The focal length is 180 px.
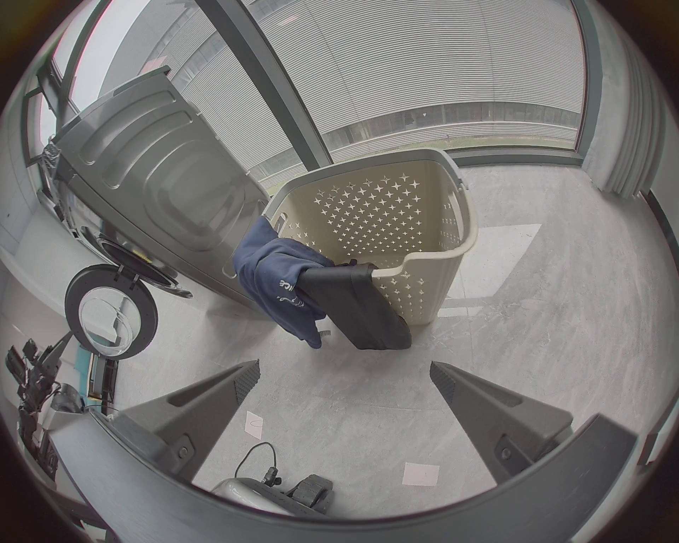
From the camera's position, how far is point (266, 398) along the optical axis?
1.675 feet

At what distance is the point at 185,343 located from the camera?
0.821 meters

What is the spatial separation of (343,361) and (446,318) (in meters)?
0.313

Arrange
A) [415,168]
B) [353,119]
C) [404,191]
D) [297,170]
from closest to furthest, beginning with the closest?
[415,168] → [404,191] → [353,119] → [297,170]

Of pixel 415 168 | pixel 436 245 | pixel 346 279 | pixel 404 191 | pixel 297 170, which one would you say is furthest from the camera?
pixel 297 170

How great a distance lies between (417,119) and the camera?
62.9 cm

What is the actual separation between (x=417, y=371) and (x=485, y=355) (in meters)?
0.181

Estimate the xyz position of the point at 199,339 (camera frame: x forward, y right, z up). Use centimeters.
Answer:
(78.5, -73.9, -36.4)

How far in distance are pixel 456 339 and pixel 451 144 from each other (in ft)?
2.848

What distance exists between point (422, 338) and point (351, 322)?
9.96 inches

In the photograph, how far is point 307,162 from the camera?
0.729 m

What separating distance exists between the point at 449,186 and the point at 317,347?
18.21 inches

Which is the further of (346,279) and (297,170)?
(297,170)

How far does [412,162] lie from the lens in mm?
312

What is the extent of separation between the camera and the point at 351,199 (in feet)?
1.412

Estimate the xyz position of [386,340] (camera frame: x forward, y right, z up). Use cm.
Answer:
(34.6, 9.3, -14.0)

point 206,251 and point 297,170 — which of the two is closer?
point 206,251

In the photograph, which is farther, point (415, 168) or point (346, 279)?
point (415, 168)

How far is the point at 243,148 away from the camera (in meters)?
0.793

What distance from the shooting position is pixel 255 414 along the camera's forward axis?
0.493m

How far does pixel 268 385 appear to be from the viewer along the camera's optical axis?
53.3 centimetres

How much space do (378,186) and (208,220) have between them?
434mm

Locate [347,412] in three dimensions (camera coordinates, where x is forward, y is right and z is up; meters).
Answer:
(0.415, 0.021, -0.380)
